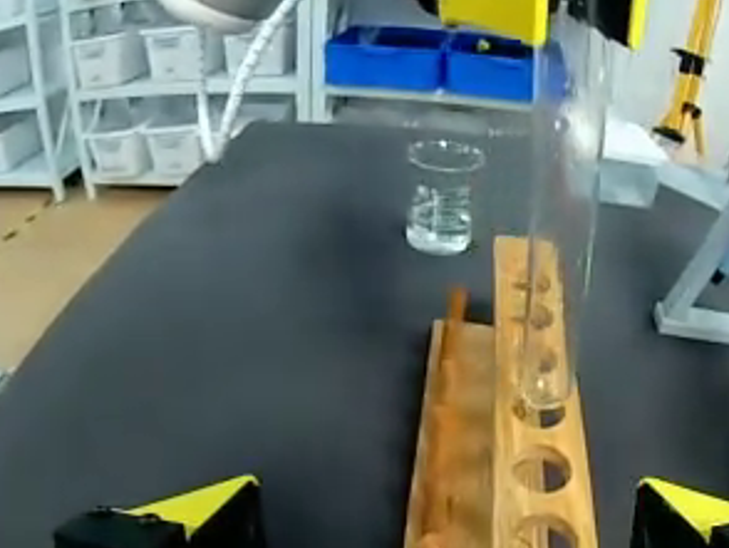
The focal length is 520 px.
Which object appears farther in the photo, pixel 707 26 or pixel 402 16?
pixel 402 16

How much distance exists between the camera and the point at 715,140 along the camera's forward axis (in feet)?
6.76

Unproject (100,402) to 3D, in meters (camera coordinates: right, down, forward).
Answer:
(-0.177, 0.081, 0.307)

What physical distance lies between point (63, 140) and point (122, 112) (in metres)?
0.37

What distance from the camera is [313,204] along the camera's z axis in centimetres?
52.8

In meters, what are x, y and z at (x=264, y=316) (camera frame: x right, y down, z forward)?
(-0.074, 0.030, 0.380)

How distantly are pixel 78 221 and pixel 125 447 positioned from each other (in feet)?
7.34

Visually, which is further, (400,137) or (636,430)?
(400,137)

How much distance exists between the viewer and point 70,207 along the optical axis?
2275 millimetres

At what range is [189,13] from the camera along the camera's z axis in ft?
1.08

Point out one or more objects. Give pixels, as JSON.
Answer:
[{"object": "glass beaker", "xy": [442, 194]}]

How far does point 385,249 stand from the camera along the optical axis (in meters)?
0.46

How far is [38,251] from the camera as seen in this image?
194.6cm

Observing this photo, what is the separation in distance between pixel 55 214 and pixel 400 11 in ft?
6.09

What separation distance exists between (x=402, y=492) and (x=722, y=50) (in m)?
2.51

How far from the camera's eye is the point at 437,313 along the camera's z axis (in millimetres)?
381

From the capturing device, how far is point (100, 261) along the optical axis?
1.88 meters

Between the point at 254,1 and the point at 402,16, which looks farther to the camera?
the point at 402,16
